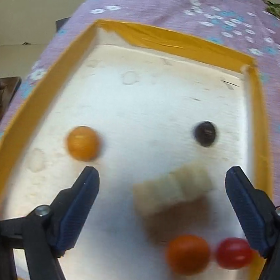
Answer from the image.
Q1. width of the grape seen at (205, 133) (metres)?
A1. Around 0.025 m.

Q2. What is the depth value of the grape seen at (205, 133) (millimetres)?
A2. Around 200 mm.

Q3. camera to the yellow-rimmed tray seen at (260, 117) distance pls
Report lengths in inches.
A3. Around 8.0 in.

